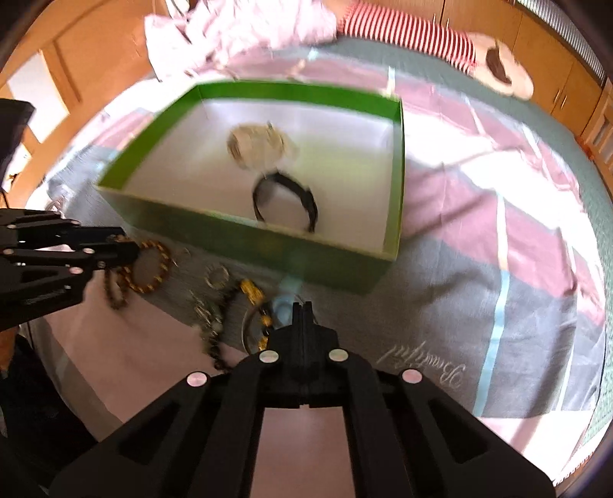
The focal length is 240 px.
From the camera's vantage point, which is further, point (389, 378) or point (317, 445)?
point (317, 445)

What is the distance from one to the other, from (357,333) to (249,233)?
0.108 m

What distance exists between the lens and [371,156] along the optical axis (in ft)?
0.835

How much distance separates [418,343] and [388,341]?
0.026 metres

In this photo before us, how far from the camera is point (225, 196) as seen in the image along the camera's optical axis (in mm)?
233

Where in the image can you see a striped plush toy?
(460, 50)

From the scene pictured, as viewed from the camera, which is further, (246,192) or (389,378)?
(246,192)

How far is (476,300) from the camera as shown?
6.77 inches

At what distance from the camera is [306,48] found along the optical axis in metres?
0.442

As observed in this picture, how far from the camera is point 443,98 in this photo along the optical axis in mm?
347

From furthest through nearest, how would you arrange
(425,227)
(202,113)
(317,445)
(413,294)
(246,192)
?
(202,113) > (246,192) > (425,227) > (413,294) > (317,445)

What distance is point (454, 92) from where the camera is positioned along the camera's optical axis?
0.380 meters

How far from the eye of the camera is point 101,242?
0.450 feet

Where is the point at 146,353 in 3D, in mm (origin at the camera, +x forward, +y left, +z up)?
(161, 138, -92)

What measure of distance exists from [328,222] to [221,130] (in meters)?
0.211

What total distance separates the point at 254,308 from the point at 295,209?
0.100 meters

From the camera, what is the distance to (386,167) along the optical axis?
245 millimetres

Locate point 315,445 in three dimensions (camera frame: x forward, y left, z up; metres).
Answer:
(0.131, -0.010, -0.146)
